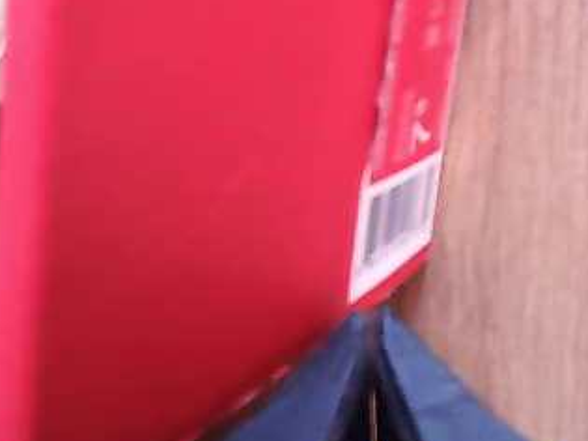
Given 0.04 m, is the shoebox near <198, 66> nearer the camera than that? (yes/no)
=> no
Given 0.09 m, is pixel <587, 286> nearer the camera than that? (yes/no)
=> no
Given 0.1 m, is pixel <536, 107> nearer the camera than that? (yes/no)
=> no
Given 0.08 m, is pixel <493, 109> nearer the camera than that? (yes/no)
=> no
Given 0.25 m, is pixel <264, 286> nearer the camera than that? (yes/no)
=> yes
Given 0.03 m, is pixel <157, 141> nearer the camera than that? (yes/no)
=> no
